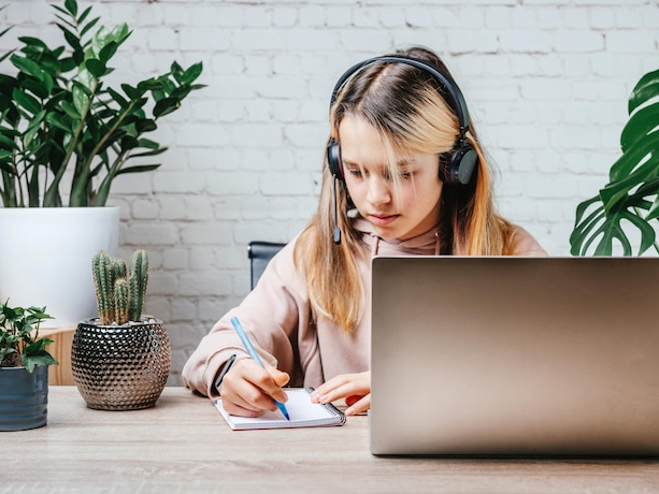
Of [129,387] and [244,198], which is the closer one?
[129,387]

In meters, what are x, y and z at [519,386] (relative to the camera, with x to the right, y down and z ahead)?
(0.20, 0.15, 0.86)

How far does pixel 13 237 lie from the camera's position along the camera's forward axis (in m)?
1.96

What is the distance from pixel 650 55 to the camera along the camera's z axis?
2.44 meters

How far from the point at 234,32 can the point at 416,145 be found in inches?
50.9

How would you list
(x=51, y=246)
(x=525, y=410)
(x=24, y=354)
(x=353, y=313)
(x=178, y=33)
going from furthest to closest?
(x=178, y=33) > (x=51, y=246) > (x=353, y=313) > (x=24, y=354) > (x=525, y=410)

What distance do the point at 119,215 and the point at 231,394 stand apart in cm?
132

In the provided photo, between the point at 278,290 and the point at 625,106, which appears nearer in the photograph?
the point at 278,290

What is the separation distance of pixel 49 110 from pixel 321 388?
1.18 m

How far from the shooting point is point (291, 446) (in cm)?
96

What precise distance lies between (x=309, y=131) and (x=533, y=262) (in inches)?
65.6

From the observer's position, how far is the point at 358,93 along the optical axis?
137 centimetres

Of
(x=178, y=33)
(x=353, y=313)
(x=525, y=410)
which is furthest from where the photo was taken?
(x=178, y=33)

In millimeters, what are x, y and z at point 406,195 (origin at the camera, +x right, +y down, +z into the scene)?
(128, -85, 1327)

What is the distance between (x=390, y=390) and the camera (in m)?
0.87

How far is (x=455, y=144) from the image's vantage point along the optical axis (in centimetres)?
135

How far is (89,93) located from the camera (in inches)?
75.8

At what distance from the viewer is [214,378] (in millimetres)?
1190

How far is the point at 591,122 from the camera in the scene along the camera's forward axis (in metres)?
2.45

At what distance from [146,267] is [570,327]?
61cm

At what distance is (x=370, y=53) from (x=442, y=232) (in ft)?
3.53

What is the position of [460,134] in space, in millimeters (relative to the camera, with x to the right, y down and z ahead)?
(218, -187, 1328)

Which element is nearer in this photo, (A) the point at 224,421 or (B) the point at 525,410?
(B) the point at 525,410
